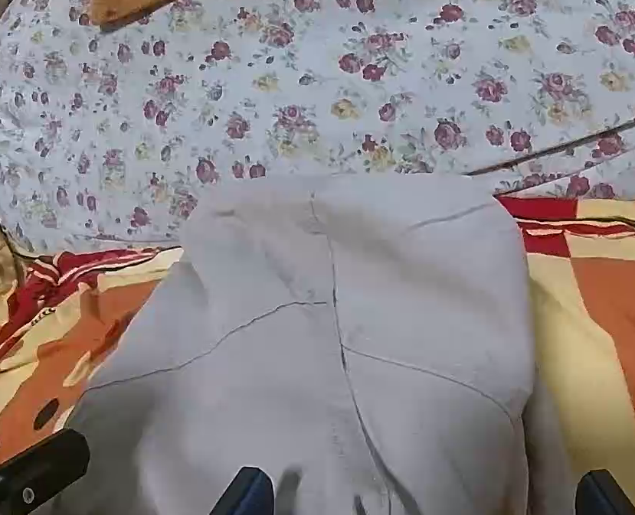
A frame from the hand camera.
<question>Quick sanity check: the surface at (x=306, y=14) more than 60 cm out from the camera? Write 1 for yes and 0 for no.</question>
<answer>0</answer>
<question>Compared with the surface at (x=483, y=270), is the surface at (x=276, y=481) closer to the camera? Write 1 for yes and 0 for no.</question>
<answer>1</answer>
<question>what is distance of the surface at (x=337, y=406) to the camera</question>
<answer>Measured from the camera, the surface at (x=337, y=406) is 13.4 cm away.</answer>
